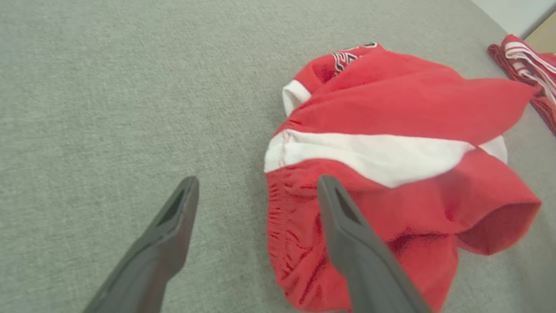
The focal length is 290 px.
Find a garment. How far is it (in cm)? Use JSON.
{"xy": [401, 170], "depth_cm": 15.2}
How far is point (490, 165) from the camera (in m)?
0.171
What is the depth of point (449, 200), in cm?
16.5
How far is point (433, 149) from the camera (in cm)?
16.0
